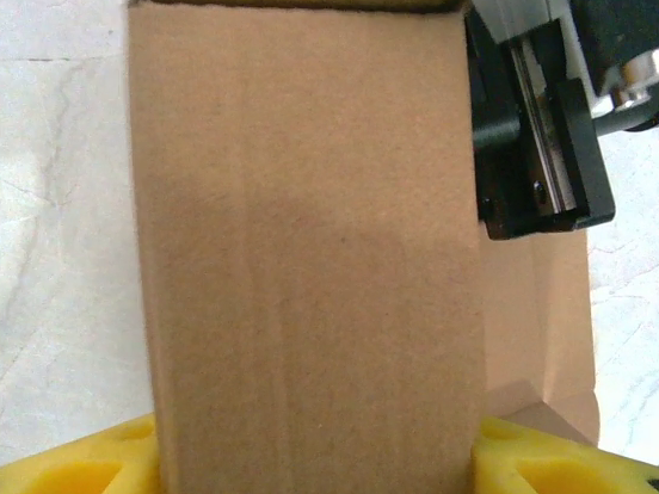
The distance from the camera to point (x=86, y=457) is 6.9 centimetres.
Between point (x=82, y=377) and point (x=413, y=473), the nearer to the camera turns out to be point (x=413, y=473).
In this image, the depth of point (x=315, y=359) is roughly 6.2 centimetres.
The z-distance from the camera to point (x=370, y=483) is 6.5 centimetres.
